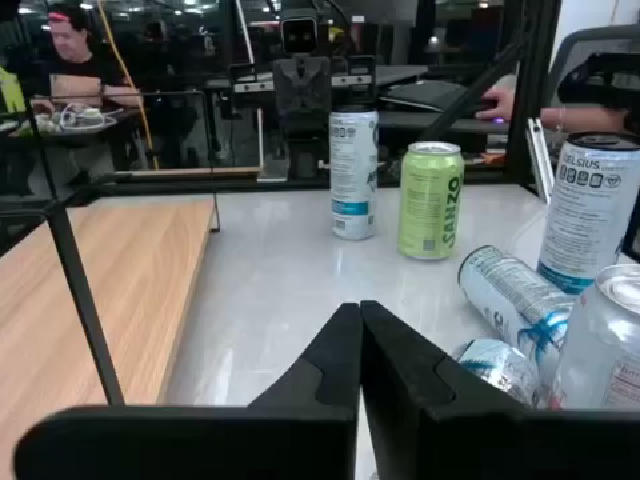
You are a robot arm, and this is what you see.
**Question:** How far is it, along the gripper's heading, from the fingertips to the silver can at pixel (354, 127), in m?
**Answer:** about 0.404 m

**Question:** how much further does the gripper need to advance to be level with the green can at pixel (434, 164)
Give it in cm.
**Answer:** about 34.3 cm

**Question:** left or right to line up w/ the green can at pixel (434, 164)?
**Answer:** right

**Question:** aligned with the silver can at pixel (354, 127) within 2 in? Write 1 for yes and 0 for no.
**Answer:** 1

